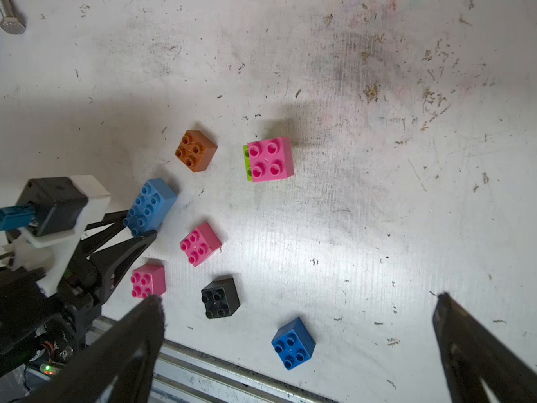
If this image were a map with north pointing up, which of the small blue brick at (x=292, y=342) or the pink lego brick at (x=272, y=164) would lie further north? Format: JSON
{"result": "the pink lego brick"}
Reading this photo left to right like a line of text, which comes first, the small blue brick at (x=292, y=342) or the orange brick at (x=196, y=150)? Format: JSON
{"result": "the orange brick"}
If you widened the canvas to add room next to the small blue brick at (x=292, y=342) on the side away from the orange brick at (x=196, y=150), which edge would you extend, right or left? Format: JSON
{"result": "right"}
